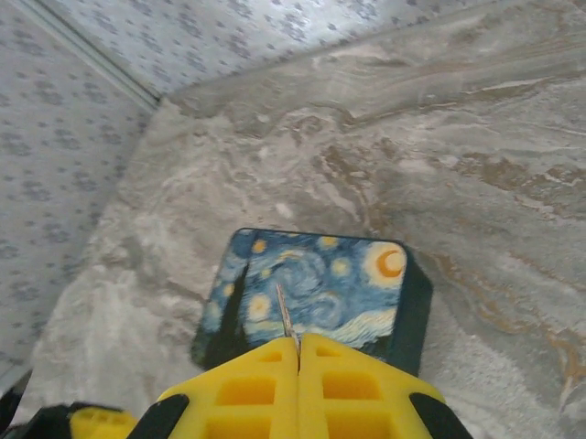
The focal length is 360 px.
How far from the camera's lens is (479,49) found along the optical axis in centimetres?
37.6

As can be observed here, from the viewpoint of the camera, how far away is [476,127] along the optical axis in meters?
0.338

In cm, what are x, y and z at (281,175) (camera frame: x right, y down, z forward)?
(-1.6, -5.7, 45.6)

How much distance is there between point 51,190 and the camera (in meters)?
0.680

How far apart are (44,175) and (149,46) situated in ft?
1.035

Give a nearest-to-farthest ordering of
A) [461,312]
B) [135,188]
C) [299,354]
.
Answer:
[299,354], [461,312], [135,188]

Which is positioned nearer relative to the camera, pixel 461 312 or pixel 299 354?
pixel 299 354

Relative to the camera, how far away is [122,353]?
0.472m

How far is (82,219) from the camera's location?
0.726 metres

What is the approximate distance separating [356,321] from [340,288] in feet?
0.089

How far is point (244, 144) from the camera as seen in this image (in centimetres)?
53.0

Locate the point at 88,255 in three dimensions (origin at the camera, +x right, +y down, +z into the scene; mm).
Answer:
(-372, 65, 642)

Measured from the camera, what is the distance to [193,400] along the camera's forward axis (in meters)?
0.063

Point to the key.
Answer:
(286, 317)

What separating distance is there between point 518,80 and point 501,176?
10.6cm

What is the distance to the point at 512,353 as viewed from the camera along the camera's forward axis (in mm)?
248

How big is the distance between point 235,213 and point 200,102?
0.997ft
